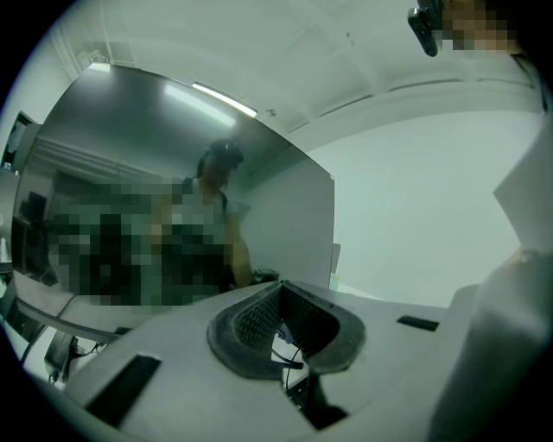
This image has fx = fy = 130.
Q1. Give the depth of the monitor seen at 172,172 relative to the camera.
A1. It's 0.124m away.

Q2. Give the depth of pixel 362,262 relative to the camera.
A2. It's 1.242m away.

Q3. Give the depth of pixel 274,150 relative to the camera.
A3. It's 0.230m away.

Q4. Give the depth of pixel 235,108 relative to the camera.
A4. It's 0.177m away.

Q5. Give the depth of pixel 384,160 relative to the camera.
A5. It's 1.203m away.

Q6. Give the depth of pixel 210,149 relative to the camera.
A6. It's 0.154m away.

